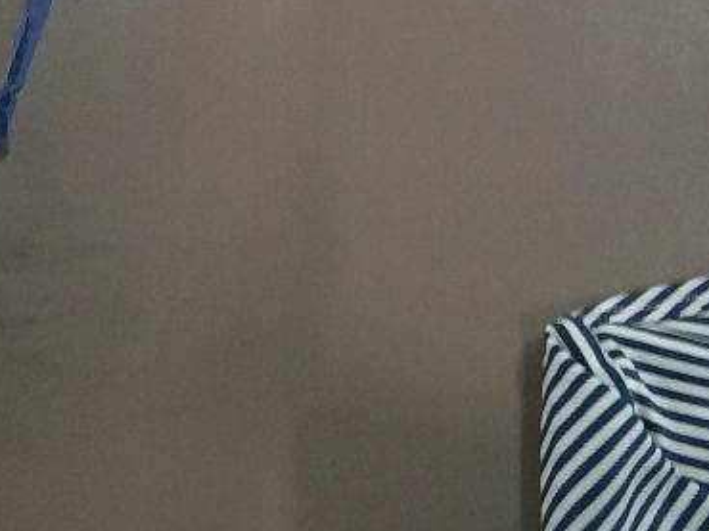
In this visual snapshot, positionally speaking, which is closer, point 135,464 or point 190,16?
point 135,464

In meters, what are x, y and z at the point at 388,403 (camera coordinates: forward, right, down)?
(0.283, 0.011, 0.043)

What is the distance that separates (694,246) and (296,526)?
0.159 metres

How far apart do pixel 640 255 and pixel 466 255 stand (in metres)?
0.059

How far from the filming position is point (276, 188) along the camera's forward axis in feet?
1.000

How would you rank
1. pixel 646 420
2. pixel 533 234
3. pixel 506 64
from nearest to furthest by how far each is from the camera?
pixel 646 420
pixel 533 234
pixel 506 64

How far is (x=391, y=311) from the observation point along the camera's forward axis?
292 mm

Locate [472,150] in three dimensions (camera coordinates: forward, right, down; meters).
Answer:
(0.309, 0.041, -0.040)

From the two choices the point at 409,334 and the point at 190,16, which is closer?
the point at 409,334

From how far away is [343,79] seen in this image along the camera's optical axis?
12.51 inches

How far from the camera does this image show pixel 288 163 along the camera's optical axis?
30.8 cm

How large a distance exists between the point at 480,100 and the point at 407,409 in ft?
0.369

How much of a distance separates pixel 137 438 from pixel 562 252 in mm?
148

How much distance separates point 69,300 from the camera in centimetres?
29.3

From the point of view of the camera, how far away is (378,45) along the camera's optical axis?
32.2 centimetres

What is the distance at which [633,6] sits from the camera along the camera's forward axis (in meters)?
0.327

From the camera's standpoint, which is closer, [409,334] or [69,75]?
[409,334]

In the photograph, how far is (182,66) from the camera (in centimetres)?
31.9

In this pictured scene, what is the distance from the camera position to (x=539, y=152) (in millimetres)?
309

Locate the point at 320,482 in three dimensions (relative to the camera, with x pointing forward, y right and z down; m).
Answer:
(0.276, -0.010, 0.065)

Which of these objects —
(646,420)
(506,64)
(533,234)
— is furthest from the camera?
(506,64)

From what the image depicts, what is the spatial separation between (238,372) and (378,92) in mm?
110

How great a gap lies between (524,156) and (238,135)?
3.94 inches
